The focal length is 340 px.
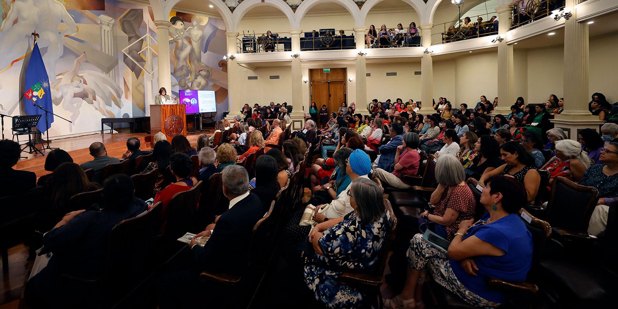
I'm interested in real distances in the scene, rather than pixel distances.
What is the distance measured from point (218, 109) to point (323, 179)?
13222 millimetres

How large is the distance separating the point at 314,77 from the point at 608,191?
14.8m

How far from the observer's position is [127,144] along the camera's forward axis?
4590 mm

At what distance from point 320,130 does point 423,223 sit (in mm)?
8990

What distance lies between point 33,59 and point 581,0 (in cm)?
1433

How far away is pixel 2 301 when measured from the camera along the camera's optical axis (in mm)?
2490

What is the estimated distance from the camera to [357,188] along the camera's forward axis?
75.4 inches

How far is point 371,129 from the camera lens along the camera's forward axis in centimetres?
777

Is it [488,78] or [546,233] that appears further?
[488,78]

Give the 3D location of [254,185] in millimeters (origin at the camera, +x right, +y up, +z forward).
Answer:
(-562, -323, 3533)

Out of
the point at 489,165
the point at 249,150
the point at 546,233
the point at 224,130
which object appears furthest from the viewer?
the point at 224,130

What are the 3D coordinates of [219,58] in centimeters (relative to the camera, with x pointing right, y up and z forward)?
(-421, 449, 1609)

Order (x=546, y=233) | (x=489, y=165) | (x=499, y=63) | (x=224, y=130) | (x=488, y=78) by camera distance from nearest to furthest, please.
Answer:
(x=546, y=233), (x=489, y=165), (x=224, y=130), (x=499, y=63), (x=488, y=78)

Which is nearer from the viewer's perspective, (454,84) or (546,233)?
(546,233)

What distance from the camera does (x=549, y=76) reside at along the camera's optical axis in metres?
12.3

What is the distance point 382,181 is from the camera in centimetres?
398

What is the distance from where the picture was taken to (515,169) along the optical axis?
321 centimetres

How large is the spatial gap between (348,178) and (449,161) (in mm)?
877

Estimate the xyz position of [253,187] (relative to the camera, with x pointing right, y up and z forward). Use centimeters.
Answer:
(-55, -33, 339)

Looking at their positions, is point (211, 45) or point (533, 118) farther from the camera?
point (211, 45)

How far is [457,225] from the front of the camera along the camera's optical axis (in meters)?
2.50

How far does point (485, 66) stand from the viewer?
13898mm

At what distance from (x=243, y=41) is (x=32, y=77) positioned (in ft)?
23.7
